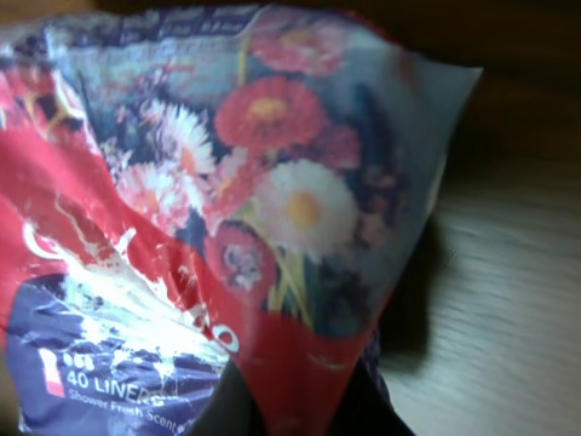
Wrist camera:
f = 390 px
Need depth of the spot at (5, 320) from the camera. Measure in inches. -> approximately 4.3 inches
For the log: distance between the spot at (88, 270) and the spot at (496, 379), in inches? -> approximately 4.8 inches
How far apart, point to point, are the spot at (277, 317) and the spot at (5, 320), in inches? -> approximately 3.6 inches
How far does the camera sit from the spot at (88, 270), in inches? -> approximately 3.7 inches
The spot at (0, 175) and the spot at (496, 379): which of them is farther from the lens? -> the spot at (496, 379)
